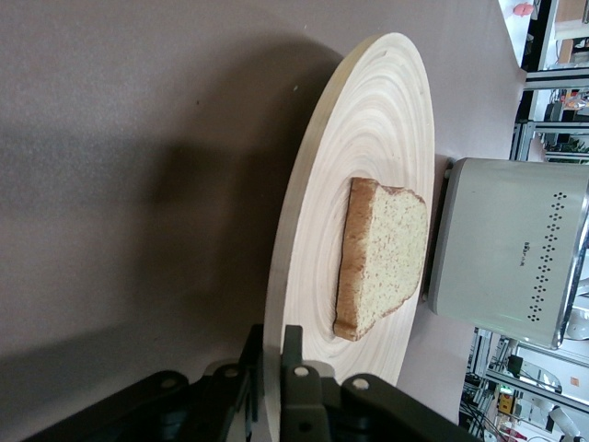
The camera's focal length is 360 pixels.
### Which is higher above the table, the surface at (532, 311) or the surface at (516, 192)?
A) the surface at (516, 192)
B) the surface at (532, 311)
B) the surface at (532, 311)

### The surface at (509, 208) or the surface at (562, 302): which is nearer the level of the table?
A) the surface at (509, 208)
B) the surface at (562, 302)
A) the surface at (509, 208)

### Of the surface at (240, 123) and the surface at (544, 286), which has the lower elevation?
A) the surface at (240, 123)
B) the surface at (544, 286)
A) the surface at (240, 123)

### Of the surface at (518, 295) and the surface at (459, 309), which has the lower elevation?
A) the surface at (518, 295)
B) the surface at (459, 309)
B) the surface at (459, 309)

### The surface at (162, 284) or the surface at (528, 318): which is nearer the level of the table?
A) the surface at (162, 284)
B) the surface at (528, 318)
A) the surface at (162, 284)

